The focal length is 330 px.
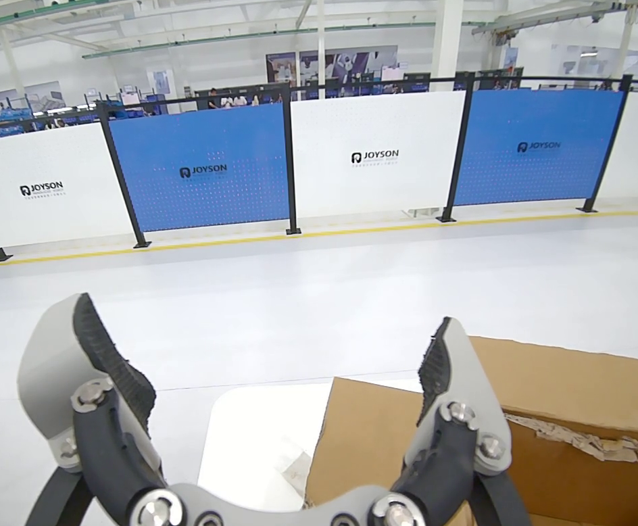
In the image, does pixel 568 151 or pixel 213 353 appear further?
pixel 568 151

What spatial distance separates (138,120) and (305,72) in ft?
23.493

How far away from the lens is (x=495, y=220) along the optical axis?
3.186 m

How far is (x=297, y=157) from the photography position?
2.747 meters

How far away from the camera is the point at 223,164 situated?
105.09 inches

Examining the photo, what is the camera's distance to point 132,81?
772.0 cm

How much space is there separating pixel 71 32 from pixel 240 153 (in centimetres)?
802.2

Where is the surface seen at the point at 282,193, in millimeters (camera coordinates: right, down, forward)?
(-319, -591, 2852)

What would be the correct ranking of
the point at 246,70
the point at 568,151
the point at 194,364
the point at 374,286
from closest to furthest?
the point at 194,364 → the point at 374,286 → the point at 568,151 → the point at 246,70

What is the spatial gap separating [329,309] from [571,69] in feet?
36.438

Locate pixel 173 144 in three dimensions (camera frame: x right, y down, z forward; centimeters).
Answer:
(-114.8, -94.6, 253.0)

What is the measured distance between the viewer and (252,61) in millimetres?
8169

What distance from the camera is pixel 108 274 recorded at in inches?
88.17

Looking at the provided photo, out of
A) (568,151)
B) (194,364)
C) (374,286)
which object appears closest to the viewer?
(194,364)

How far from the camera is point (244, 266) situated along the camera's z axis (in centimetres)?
236.7

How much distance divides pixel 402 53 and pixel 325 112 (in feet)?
25.575

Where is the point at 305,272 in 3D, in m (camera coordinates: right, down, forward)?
(-0.097, 0.070, 2.273)

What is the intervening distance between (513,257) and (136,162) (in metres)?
2.971

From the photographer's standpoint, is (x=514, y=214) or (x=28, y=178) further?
(x=514, y=214)

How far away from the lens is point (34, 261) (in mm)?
2463

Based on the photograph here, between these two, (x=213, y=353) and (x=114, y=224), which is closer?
(x=213, y=353)

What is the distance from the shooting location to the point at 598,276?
89.89 inches

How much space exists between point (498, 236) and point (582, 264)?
1.972 ft
